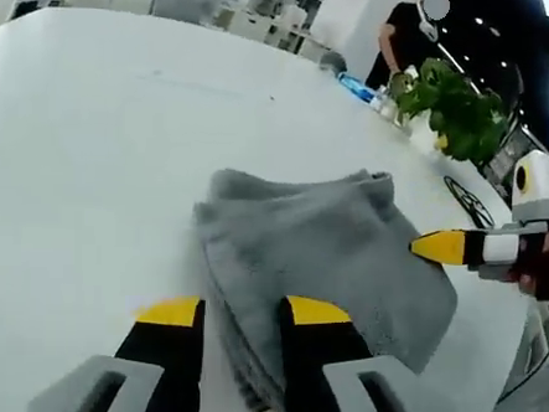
What distance is the point at [143, 214] from the camera at? Roughly is fine. 17 cm
What distance is the white table at [29, 164] from the camera at? Roughly is fine. 14 cm
What distance is the point at [236, 20] from the camera at? Roughly is fine. 205 cm
What distance is the point at [73, 72] from the camera at? Roughly is fine. 25 cm
What distance is the point at [138, 277] from the camera at? Roughly is fine. 14 cm
What distance is the point at [103, 235] from the camera at? Roughly is fine. 15 cm
Can you measure the point at [73, 72] to the white table at [29, 164]? Roughly is fine. 20 cm
What's the depth of the point at [431, 25] in this frame? Roughly is fine. 114 cm
